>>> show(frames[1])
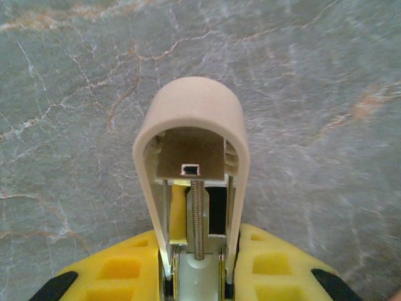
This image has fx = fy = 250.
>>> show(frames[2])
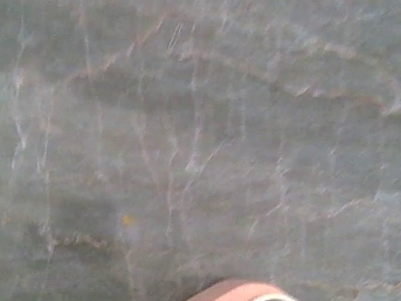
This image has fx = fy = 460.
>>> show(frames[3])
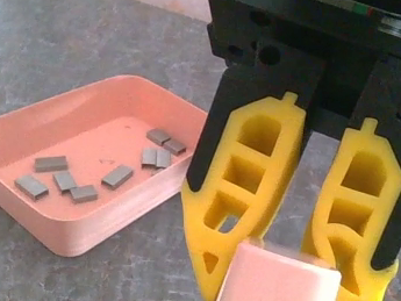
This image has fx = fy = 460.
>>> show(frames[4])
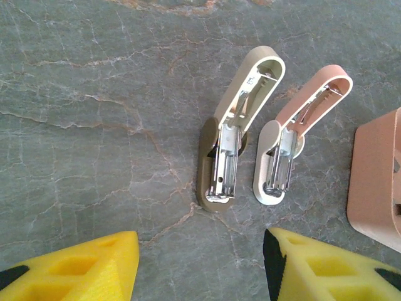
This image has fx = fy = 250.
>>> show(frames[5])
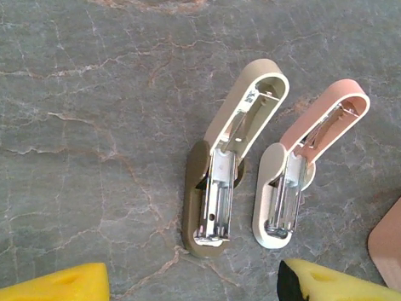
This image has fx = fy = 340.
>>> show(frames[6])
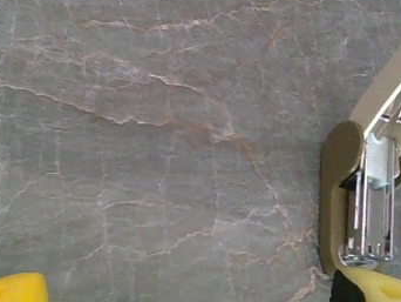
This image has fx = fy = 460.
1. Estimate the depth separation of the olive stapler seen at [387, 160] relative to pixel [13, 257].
By about 1.9 inches.
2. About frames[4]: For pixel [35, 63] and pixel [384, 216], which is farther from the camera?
Probably pixel [384, 216].
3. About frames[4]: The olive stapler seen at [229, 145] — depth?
Approximately 6.9 inches.
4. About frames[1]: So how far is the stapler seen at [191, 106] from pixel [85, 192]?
It's about 3.3 inches.
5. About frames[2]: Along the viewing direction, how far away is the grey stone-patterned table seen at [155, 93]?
The camera is 6.9 inches from the grey stone-patterned table seen at [155, 93].
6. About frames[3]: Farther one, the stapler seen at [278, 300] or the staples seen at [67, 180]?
The staples is further.
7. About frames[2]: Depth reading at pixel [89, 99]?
Maybe 6.6 inches.
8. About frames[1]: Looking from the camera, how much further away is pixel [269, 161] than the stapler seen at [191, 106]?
2.5 inches, approximately.
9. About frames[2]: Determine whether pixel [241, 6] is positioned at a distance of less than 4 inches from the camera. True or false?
False.
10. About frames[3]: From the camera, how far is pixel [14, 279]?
Depth: 11.7 inches.
